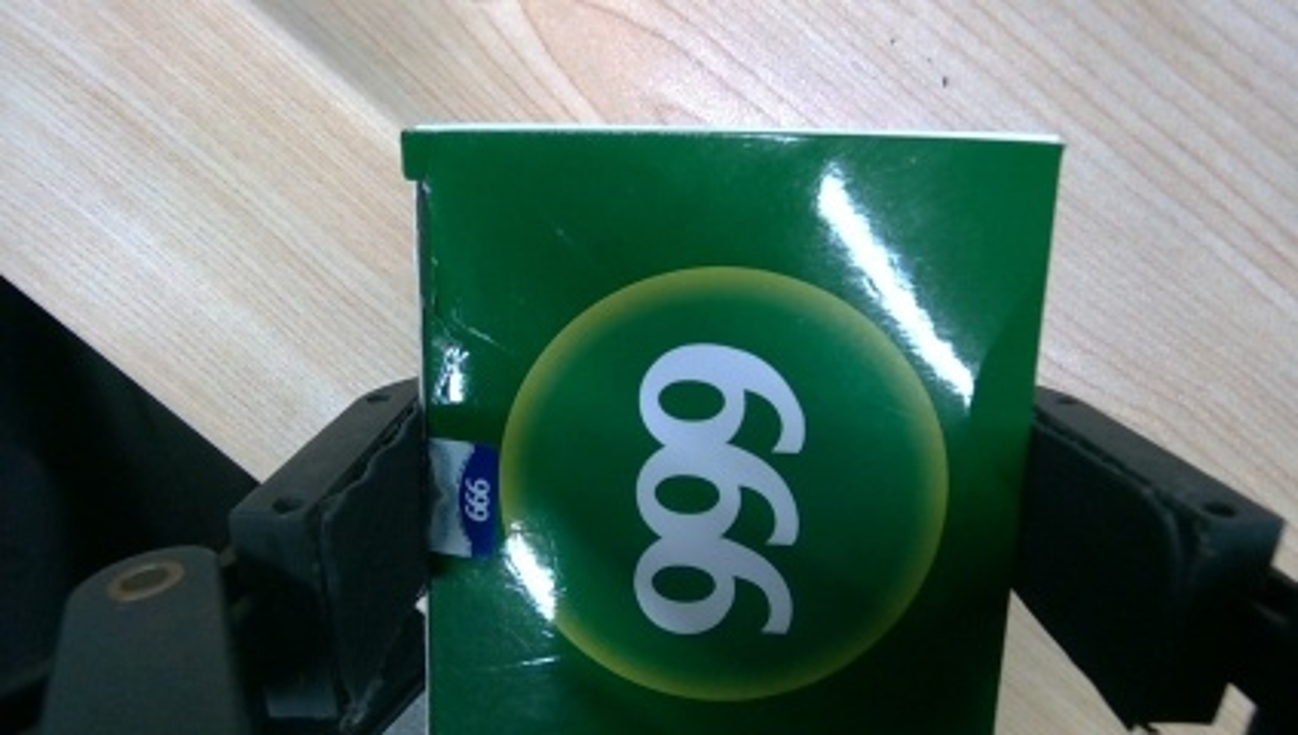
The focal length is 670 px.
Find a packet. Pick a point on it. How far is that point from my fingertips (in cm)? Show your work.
Where the fingertips would meet: at (700, 406), depth ≈ 11.2 cm
Packet: at (733, 307), depth ≈ 7.8 cm
Ahead = object depth - fingertip depth = 7.8 - 11.2 = -3.4 cm
Right of the fingertips ≈ 0.1 cm
Down from the fingertips ≈ -1.3 cm
Total distance = √(ahead² + right² + down²) = √((-3.4)² + 0.1² + (-1.3)²) = 3.6 cm
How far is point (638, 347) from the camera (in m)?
0.079
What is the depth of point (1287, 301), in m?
0.144
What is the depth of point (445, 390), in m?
0.081
